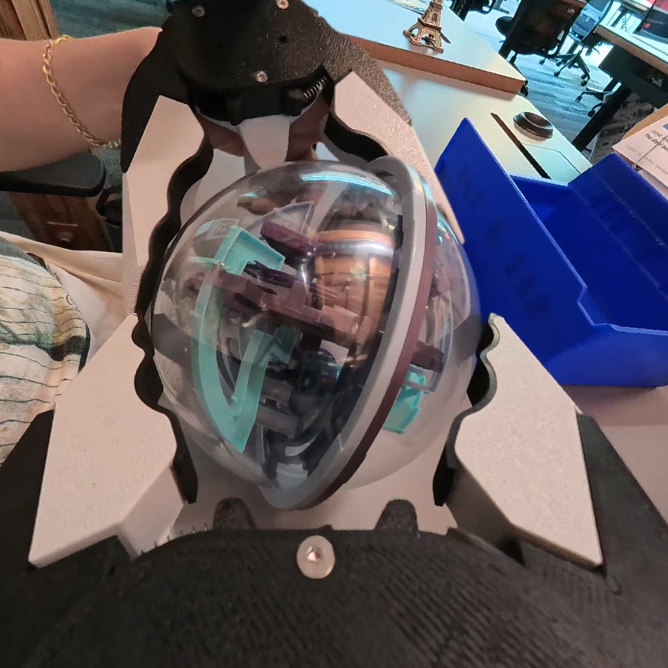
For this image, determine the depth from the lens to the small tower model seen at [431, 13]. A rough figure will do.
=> 75 centimeters
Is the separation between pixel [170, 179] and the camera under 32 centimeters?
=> yes
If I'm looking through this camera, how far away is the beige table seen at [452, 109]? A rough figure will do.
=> 66 centimeters
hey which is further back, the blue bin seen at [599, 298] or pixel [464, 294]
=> the blue bin seen at [599, 298]
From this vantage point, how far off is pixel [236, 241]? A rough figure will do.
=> 12 centimeters
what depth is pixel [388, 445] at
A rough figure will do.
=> 11 centimeters
